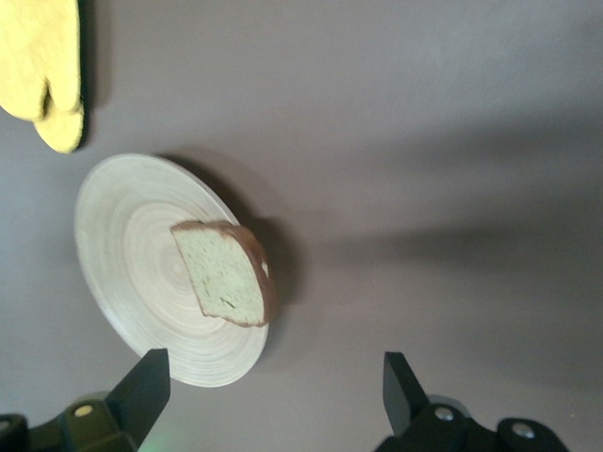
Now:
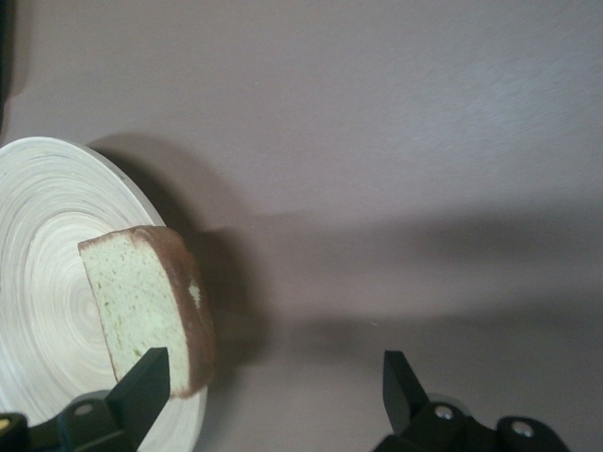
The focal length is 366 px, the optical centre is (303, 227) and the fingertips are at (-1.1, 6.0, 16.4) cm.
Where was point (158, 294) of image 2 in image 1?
[241, 268]
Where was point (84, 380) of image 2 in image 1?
[174, 314]
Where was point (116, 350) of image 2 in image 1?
[203, 296]
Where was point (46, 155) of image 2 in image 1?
[140, 166]
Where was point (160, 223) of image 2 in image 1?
[234, 220]
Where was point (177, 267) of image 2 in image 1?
[254, 254]
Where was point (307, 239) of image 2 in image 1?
[331, 227]
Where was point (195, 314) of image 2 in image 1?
[266, 281]
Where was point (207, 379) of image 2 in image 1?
[272, 316]
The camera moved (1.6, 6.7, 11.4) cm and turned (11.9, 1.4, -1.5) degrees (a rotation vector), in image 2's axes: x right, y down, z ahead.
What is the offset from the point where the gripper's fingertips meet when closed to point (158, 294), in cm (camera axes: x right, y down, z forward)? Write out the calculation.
Match in image 1: (241, 268)
Lens distortion: small
Corrected for the turn = (241, 268) rotated by (-11.9, -1.4, 1.5) degrees = (226, 346)
Disparity in x = 226 − 158 = 68 px
Pixels from centre = 226 − 303 = -77 px
Depth = (focal length × move right − pixels from centre × move ahead) ÷ disparity = (366 × 1.6 − (-77) × 11.4) ÷ 68 = (585.6 − (-877.8)) ÷ 68 = 1463.4 ÷ 68 = 21.5 cm
Right of the camera = (x − centre x) × depth ÷ focal length = (158 − 303) × 21.5 ÷ 366 = -8.5 cm
Down from the camera = (y − centre y) × depth ÷ focal length = (294 − 227) × 21.5 ÷ 366 = 3.9 cm
From the fingertips = (right, down, depth) − fingertips = (-8.5, 3.9, 21.5) − (-1.1, 6.0, 16.4) = (-7.4, -2.1, 5.1) cm
Would the fingertips close on that exact spot? no
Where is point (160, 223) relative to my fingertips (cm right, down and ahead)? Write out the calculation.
Match in image 1: (234, 220)
Lens distortion: small
Corrected for the turn = (234, 220) rotated by (-11.9, -1.4, 1.5) degrees = (223, 295)
Disparity in y = 295 − 223 = 72 px
Pixels from centre = 295 − 227 = 68 px
Depth = (focal length × move down − pixels from centre × move ahead) ÷ disparity = (366 × 6.7 − 68 × 11.4) ÷ 72 = (2452.2 − 775.2) ÷ 72 = 1677 ÷ 72 = 23.3 cm
Right of the camera = (x − centre x) × depth ÷ focal length = (160 − 303) × 23.3 ÷ 366 = -9.1 cm
Down from the camera = (y − centre y) × depth ÷ focal length = (223 − 227) × 23.3 ÷ 366 = -0.3 cm
From the fingertips = (right, down, depth) − fingertips = (-9.1, -0.3, 23.3) − (-1.1, 6.0, 16.4) = (-8.0, -6.3, 6.9) cm
Would the fingertips close on that exact spot? no
